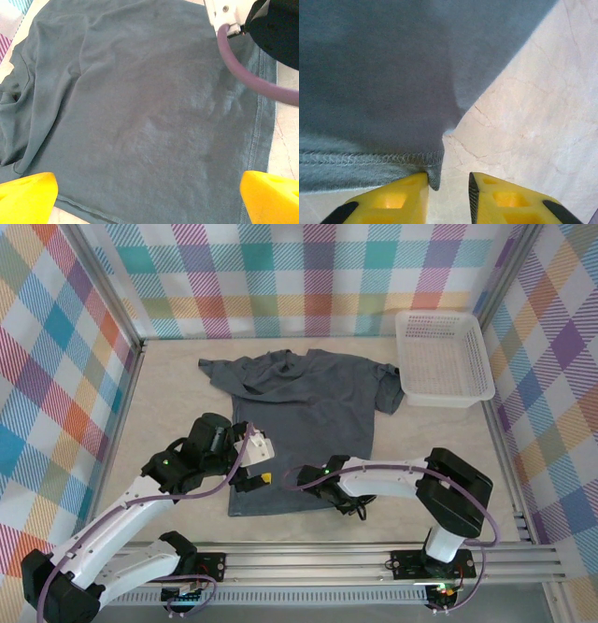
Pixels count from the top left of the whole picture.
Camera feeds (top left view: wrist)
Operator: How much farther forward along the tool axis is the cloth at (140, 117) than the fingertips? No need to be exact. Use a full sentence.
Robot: For the fingertips to be even with the cloth at (140, 117), the arm must advance 20 centimetres.
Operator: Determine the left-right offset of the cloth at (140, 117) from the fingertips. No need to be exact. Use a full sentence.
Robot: The left/right displacement of the cloth at (140, 117) relative to the tool tip is 1 centimetre left.
